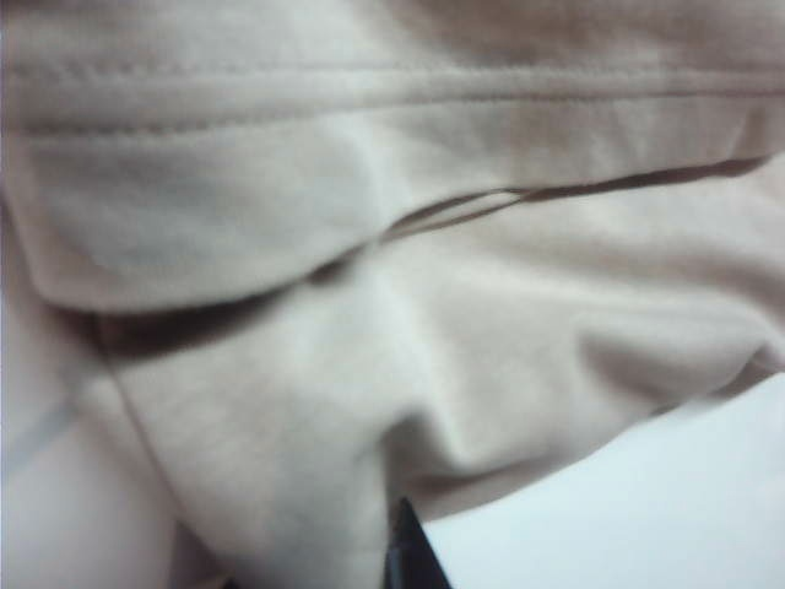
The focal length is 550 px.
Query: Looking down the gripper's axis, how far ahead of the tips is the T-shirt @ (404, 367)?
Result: 17 mm more.
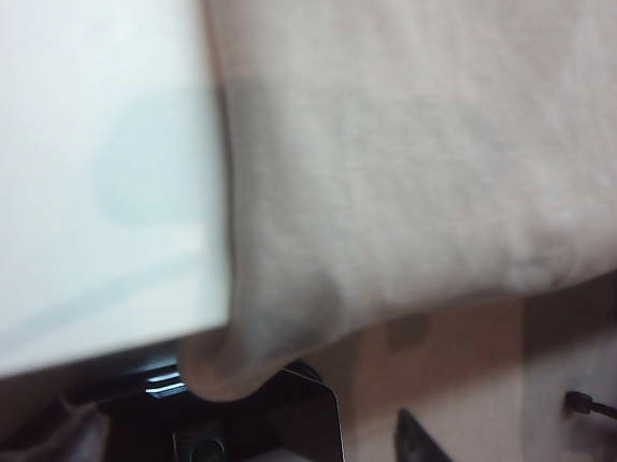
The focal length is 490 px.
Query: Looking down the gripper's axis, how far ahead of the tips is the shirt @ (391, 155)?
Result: 48 mm more.
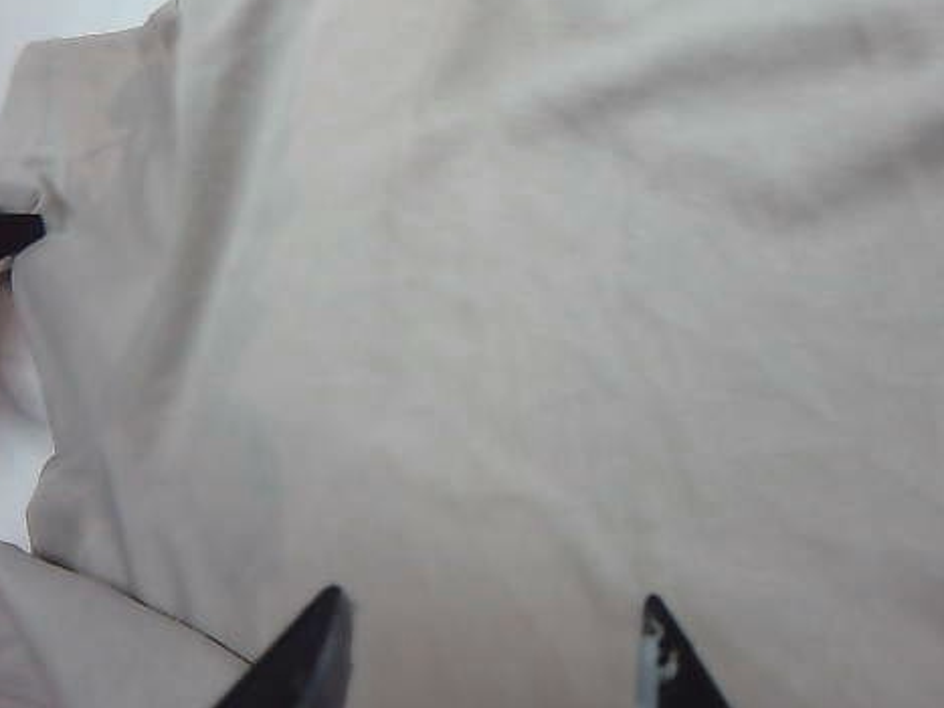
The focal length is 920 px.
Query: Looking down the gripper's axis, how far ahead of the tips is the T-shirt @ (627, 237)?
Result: 145 mm more.
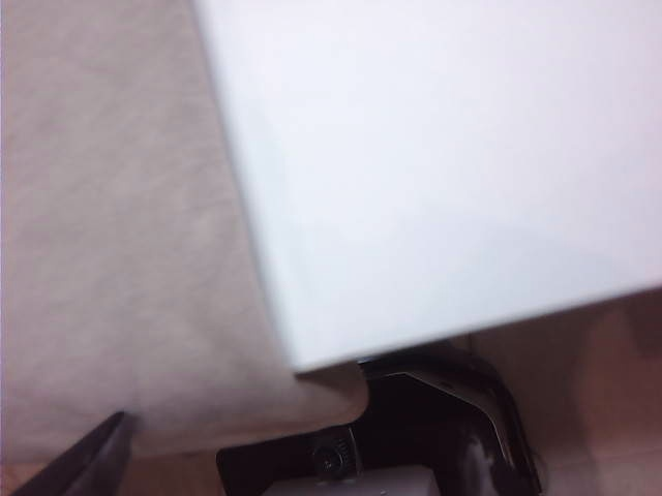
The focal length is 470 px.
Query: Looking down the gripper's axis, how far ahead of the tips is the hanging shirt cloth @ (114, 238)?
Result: 26 mm more.
